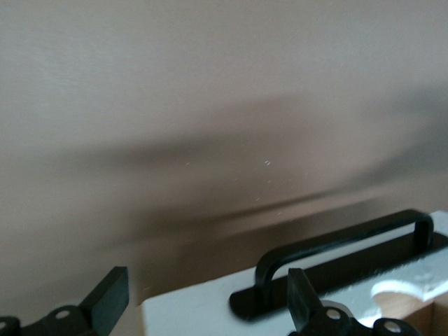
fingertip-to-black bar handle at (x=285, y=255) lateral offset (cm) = right 6
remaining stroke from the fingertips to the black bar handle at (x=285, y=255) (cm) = 4
